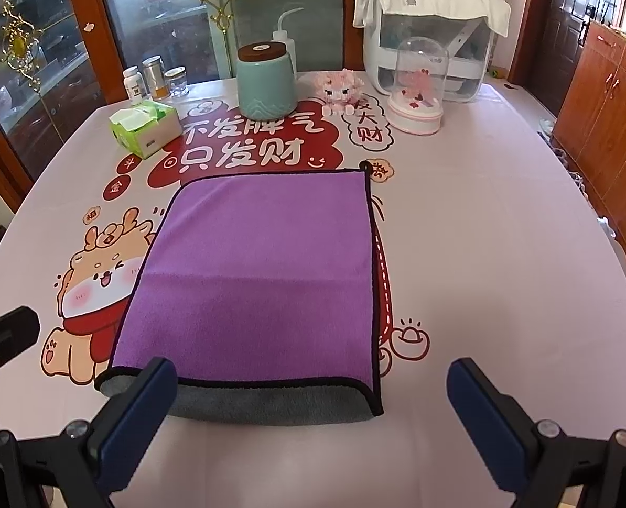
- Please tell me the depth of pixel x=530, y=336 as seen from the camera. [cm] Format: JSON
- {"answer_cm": 30.2}
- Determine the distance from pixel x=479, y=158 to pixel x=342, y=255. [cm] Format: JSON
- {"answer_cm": 33.2}
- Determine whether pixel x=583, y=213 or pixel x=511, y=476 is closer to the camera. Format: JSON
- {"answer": "pixel x=511, y=476"}
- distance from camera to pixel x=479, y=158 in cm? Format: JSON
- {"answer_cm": 49.1}
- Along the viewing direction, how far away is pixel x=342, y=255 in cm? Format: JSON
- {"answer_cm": 37.2}
